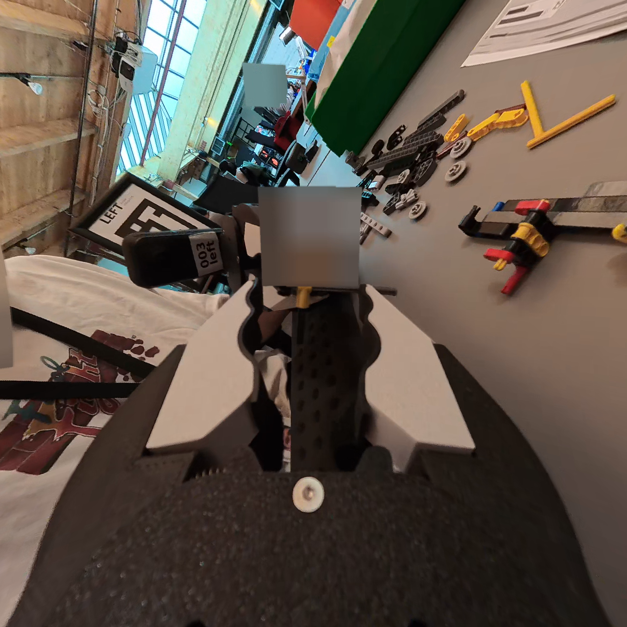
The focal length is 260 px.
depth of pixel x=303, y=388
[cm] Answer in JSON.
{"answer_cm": 25.5}
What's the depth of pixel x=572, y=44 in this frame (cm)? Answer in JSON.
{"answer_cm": 18.3}
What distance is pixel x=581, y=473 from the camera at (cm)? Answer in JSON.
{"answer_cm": 9.9}
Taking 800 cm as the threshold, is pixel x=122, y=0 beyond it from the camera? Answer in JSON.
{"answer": false}
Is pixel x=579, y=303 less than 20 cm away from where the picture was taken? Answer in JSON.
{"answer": true}
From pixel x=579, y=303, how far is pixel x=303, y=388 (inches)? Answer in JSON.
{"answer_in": 8.0}
